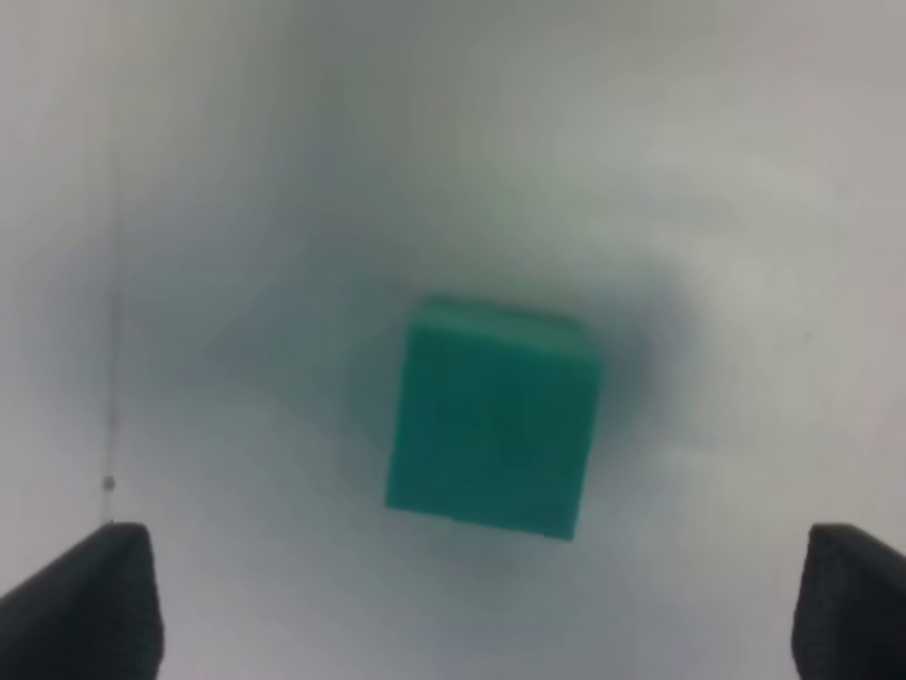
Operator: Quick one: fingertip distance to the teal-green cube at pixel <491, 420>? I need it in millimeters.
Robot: Approximately 63 millimetres.
